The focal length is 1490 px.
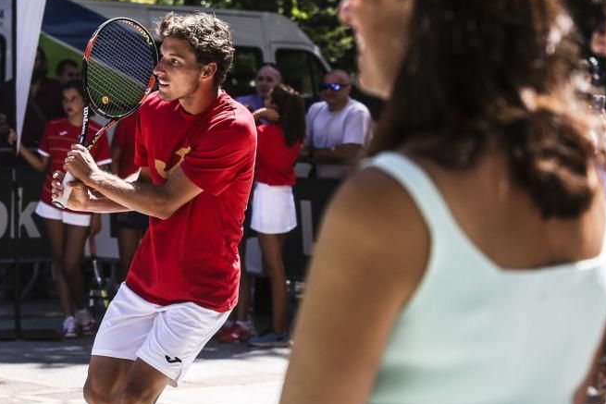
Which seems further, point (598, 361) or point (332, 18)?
point (332, 18)

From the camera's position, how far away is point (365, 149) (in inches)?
80.8

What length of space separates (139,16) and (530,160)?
16.0m

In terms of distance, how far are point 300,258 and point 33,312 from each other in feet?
8.14

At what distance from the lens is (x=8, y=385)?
30.8 ft

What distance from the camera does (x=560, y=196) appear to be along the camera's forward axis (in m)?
1.94

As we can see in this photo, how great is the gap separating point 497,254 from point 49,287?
13.0 m

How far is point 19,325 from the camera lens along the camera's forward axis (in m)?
11.4

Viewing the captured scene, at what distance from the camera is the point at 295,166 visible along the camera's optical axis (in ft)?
42.9

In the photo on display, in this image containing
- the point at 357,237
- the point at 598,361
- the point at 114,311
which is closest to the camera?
the point at 357,237

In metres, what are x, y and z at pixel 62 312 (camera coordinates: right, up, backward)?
(-2.10, -0.96, -13.04)

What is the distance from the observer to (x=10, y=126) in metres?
13.9

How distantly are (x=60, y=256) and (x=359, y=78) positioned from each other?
992 centimetres

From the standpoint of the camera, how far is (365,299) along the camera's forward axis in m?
1.81

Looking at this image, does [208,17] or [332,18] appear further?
[332,18]

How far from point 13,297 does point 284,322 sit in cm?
349

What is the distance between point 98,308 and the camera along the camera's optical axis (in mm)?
12643

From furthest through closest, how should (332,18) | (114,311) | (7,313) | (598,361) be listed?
(332,18), (7,313), (114,311), (598,361)

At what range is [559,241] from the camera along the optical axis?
78.1 inches

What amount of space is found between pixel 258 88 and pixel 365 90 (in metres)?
11.0

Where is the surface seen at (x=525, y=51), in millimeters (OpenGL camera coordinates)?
(293, 199, -1958)

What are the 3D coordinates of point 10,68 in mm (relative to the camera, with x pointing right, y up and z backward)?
(-3336, 1520, -16928)

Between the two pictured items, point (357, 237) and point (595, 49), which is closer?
point (357, 237)
